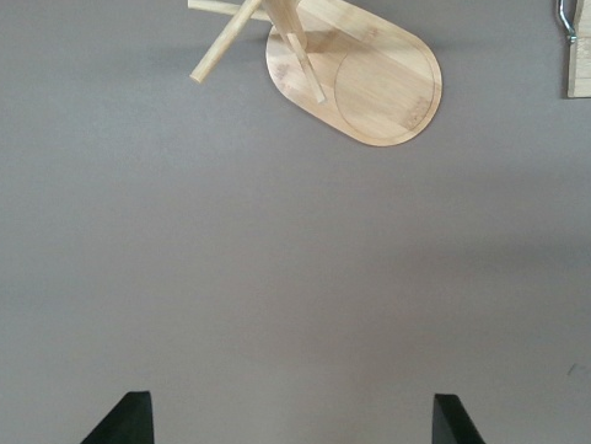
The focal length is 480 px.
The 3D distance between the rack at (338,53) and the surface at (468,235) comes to 27.8cm.
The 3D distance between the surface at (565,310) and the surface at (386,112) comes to 35.4cm.
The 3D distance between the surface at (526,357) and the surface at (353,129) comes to 38.5cm.
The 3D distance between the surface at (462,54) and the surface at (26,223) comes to 60.1cm.
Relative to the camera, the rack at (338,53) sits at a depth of 57.0cm.
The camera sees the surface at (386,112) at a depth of 57.7cm.
